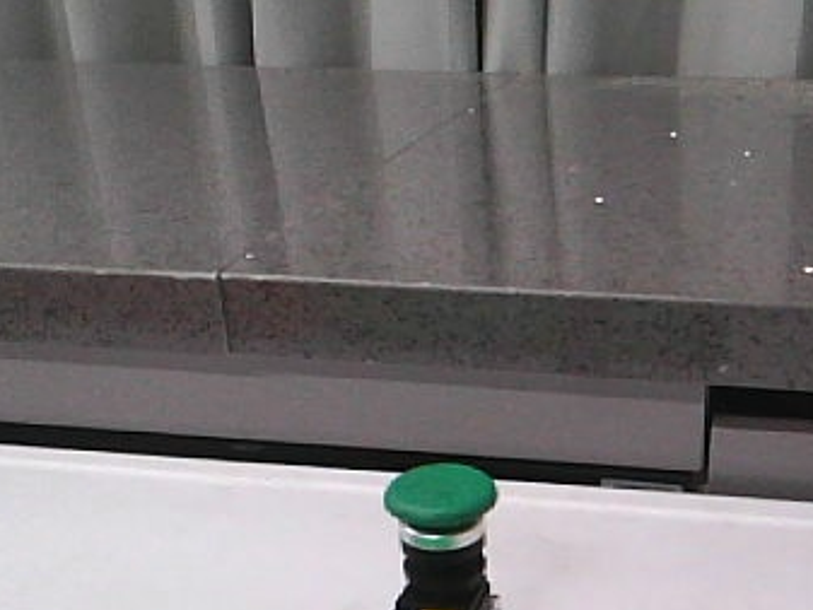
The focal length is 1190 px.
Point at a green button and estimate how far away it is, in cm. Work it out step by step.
Position in the image: (445, 495)
Opposite edges: (384, 497), (495, 497)
Size in pixels = 495 − 384 = 111 px
True size ≈ 3.7 cm
Distance = focal length × true size / size in pixels = 1190 × 3.7 / 111 = 39.7 cm
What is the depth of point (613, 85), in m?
0.972
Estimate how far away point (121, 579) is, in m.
0.498
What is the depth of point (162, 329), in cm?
55.7
